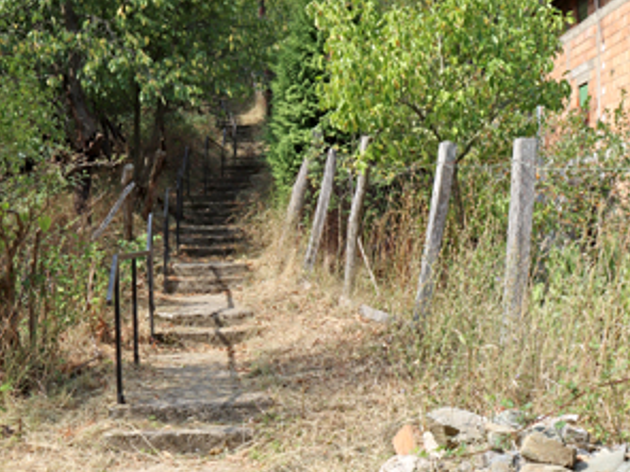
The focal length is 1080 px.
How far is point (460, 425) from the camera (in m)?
5.328
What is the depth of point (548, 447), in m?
4.676
